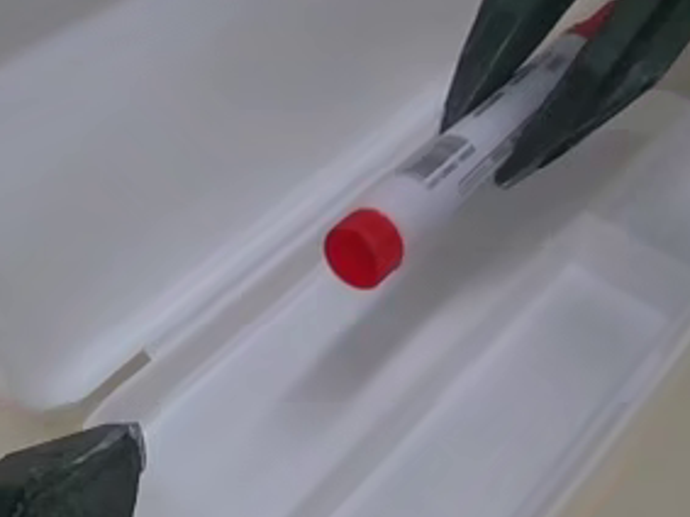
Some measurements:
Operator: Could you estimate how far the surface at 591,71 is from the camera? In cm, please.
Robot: 19.5 cm.
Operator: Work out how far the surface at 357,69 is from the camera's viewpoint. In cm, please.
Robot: 24.8 cm.
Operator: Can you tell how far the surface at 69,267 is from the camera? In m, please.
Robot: 0.197 m.
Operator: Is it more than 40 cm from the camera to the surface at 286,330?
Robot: No.
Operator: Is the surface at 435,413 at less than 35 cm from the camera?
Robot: Yes.
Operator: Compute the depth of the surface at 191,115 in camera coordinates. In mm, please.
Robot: 211 mm.
